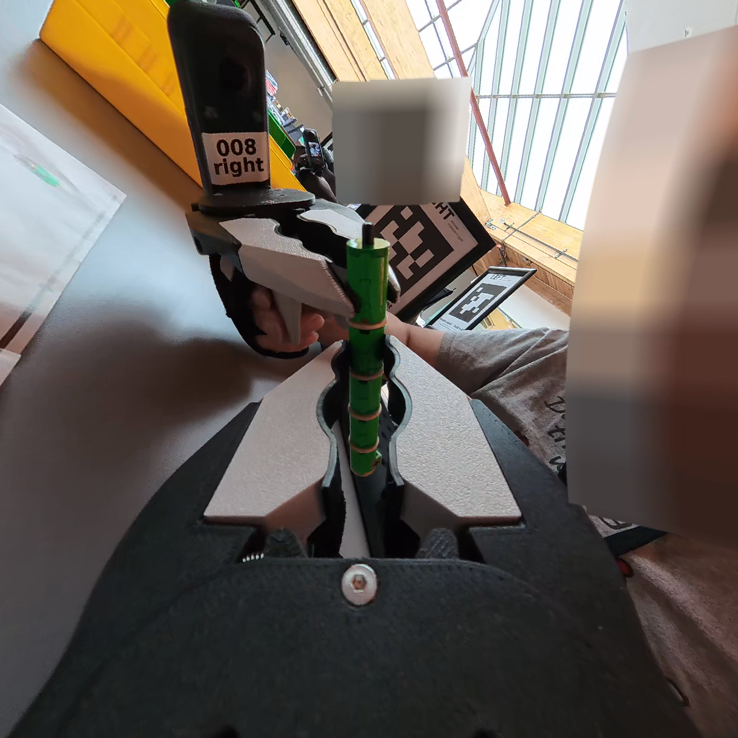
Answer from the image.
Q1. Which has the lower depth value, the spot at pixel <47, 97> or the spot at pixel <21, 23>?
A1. Looking at the spot at pixel <47, 97> and the spot at pixel <21, 23>, what sits nearer the lens is the spot at pixel <47, 97>.

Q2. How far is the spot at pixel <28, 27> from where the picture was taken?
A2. The spot at pixel <28, 27> lies at roughly 11.3 inches from the camera.

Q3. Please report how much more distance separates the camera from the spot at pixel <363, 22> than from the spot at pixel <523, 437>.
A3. The spot at pixel <363, 22> sits deeper in the scene than the spot at pixel <523, 437>, by 178.1 inches.

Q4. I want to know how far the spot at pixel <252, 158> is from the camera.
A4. From where the picture was taken, the spot at pixel <252, 158> is about 7.9 inches away.

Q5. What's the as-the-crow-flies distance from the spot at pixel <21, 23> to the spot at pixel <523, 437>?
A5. The real-world distance between the spot at pixel <21, 23> and the spot at pixel <523, 437> is approximately 24.6 inches.

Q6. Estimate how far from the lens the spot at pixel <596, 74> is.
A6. The range from the camera to the spot at pixel <596, 74> is 168.0 inches.

